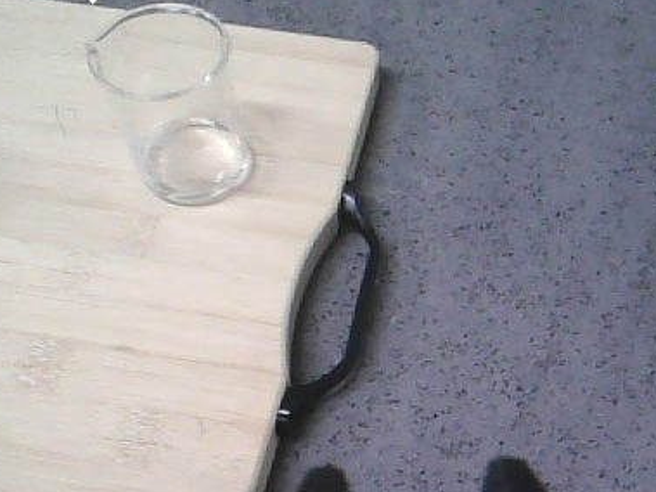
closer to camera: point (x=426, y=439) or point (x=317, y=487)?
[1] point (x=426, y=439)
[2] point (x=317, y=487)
2
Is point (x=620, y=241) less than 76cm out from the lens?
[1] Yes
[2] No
1
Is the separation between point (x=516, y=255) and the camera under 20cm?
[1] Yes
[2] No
2
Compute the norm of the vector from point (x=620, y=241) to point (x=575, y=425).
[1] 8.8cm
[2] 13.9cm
1
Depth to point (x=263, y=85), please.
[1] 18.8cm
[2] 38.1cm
2
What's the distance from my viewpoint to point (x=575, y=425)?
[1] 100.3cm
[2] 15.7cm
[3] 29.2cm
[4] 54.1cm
3
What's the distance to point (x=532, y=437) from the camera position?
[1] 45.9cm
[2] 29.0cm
2
